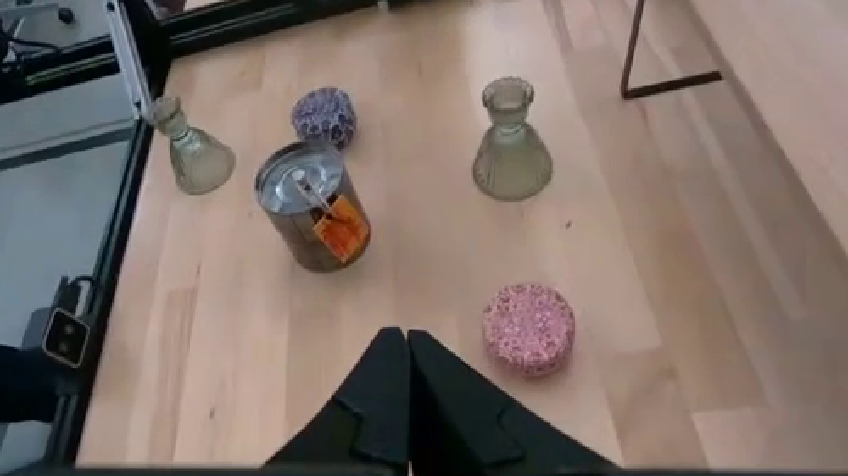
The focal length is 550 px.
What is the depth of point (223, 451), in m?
0.429
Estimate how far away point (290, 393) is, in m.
0.439
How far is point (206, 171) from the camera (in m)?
0.577
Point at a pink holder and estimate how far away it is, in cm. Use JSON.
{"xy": [530, 329], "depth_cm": 37.4}
